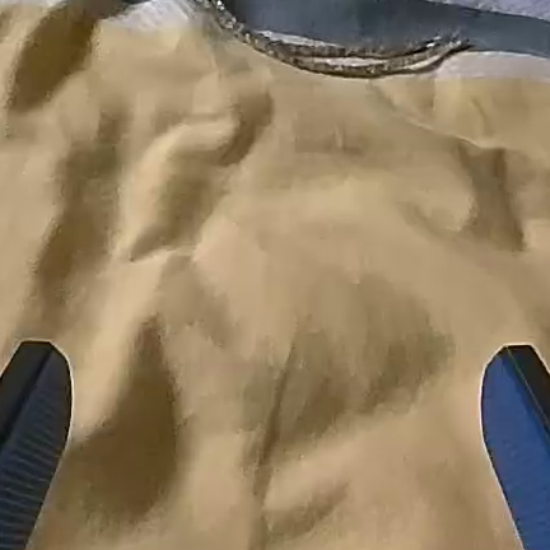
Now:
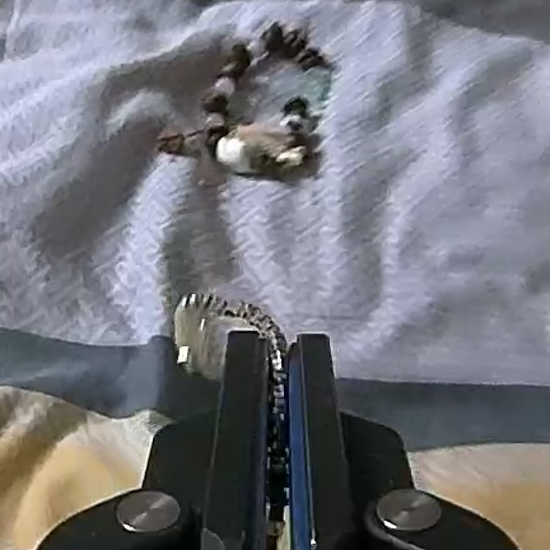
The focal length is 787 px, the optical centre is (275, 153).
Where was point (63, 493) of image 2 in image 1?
[96, 61]
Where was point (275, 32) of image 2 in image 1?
out of view
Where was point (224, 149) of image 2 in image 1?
out of view
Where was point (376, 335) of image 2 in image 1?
out of view
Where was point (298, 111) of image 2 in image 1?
out of view
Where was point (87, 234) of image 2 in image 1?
out of view
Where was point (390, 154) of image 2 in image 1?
out of view
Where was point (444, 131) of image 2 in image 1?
out of view
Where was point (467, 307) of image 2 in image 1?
out of view
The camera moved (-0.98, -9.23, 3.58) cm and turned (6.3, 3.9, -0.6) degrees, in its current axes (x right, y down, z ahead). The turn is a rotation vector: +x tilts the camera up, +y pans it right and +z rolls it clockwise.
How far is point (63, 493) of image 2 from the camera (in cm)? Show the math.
In image 1: (96, 61)
Lens distortion: too large to triangulate
Depth by eye ≈ 18.7 cm
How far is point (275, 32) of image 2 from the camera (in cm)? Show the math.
In image 1: out of view, so can't triangulate
Depth by eye ≈ 32.6 cm
